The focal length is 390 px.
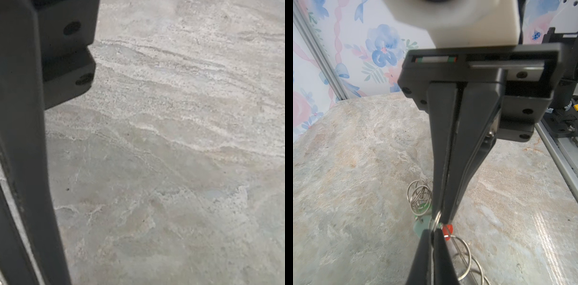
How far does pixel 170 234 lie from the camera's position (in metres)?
0.29

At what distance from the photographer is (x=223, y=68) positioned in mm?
442

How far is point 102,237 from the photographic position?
27.7 cm

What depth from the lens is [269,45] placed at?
1.610 ft

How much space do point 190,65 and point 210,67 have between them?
0.85 inches

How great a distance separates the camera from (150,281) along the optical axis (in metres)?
0.27

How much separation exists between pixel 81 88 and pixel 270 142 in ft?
0.87

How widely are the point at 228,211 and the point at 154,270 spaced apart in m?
0.08

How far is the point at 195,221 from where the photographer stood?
0.31 m

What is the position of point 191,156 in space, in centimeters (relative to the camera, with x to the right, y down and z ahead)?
(3.7, 1.2, 35.0)

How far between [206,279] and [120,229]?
0.216ft

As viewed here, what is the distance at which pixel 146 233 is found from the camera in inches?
11.41

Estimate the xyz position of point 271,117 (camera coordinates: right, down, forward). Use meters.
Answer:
(0.115, -0.021, 0.407)

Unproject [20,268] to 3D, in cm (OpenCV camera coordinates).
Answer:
(-3.0, 2.9, 9.0)

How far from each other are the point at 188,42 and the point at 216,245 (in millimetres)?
238

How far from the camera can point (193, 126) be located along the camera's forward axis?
0.37 meters

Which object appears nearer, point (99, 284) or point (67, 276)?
point (67, 276)

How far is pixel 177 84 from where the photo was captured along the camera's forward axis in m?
0.41

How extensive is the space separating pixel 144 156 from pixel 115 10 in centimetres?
21.1
